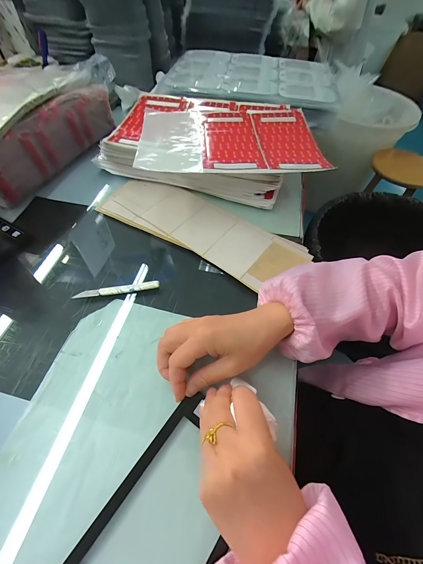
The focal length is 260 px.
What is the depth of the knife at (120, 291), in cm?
34.5
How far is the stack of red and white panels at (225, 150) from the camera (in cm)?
49.6
